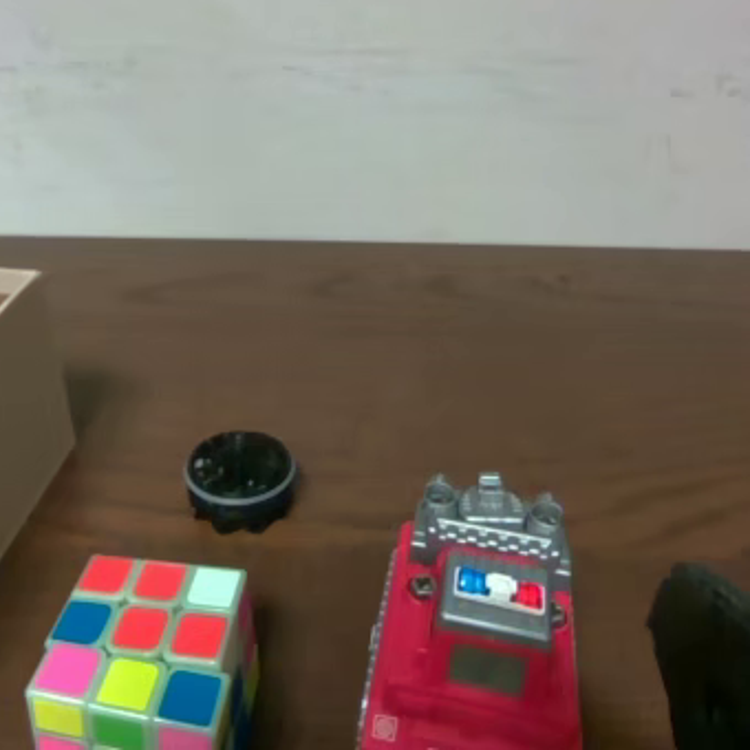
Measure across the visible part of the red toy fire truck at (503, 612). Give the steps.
Real size ≈ 6.3 cm
Edges: (380, 612), (572, 612)
Size in the image = 572 − 380 = 192 px
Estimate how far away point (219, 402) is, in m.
0.417
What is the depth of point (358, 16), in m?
0.529
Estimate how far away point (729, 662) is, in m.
0.079
